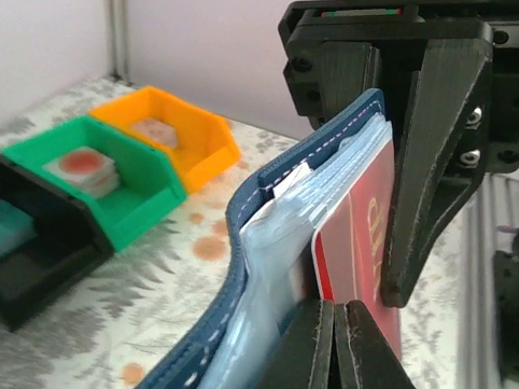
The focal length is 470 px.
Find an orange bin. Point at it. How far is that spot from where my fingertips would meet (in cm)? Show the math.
Where the fingertips would meet: at (335, 325), depth ≈ 9.5 cm
Orange bin: at (201, 130), depth ≈ 70.0 cm
Forward = object depth − fingertip depth = 70.0 − 9.5 = 60.5 cm
Right of the fingertips ≈ -18.8 cm
Down from the fingertips ≈ -7.4 cm
Distance = √(forward² + right² + down²) = √(60.5² + (-18.8)² + (-7.4)²) = 63.8 cm
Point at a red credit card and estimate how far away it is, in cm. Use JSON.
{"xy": [348, 241], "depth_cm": 10.4}
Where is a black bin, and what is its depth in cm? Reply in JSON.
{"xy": [20, 272], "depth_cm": 49.8}
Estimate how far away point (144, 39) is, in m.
0.880
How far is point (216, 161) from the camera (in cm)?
66.6
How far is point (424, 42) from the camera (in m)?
0.150
